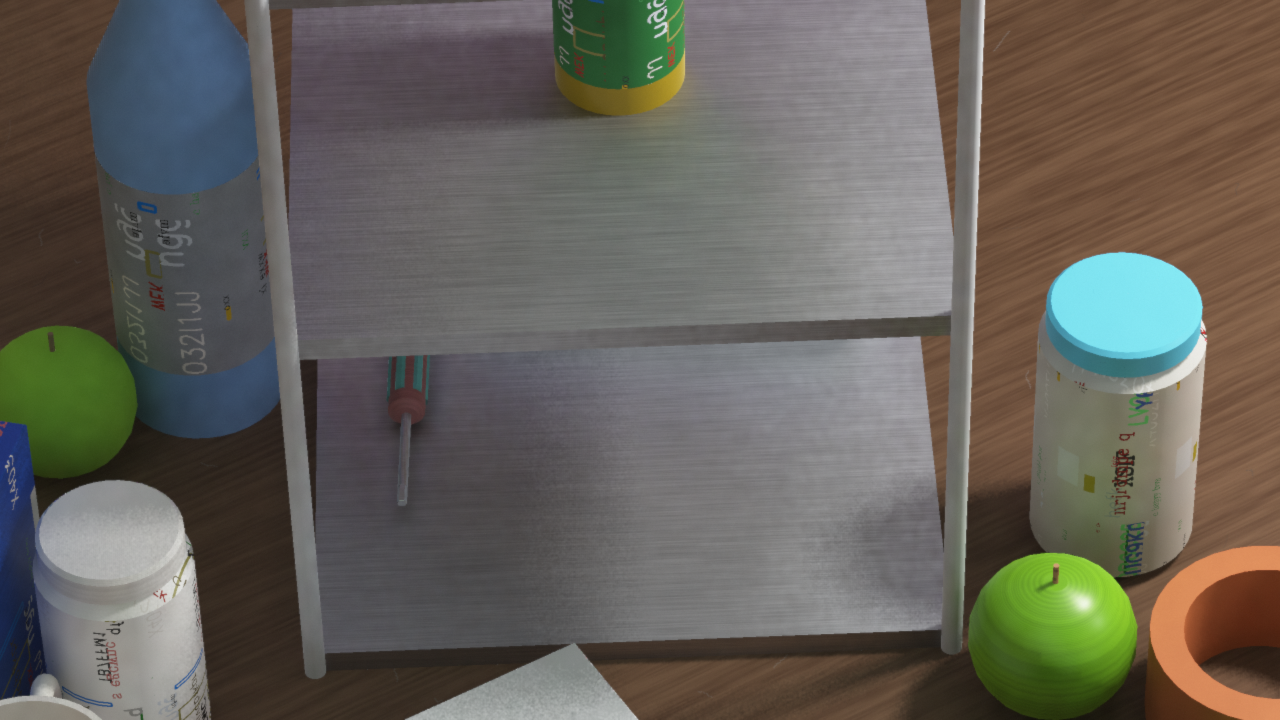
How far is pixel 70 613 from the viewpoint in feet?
7.20

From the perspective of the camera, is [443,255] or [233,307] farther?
[233,307]

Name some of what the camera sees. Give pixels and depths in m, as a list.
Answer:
- jar (1118, 413): 2.267 m

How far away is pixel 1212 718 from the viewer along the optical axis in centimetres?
222.5

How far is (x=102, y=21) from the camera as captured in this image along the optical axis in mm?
2636

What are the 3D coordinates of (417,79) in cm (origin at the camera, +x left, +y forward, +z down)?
(9.7, 229.3, -12.2)

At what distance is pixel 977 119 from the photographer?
2.10 meters

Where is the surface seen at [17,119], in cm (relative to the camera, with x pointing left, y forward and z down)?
(30.5, 258.3, -11.8)

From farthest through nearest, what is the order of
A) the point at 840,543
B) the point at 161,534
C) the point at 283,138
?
1. the point at 283,138
2. the point at 840,543
3. the point at 161,534

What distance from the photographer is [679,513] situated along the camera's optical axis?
93.02 inches

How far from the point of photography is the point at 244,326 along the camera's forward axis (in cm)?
238.3

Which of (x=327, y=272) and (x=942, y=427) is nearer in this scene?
(x=327, y=272)

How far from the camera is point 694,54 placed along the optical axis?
230.2 centimetres

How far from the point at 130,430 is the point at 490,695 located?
0.25 metres

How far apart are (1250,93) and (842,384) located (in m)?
0.30

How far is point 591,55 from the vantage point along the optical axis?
7.391ft

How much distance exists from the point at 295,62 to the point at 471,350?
192 mm

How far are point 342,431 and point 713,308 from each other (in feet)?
0.92
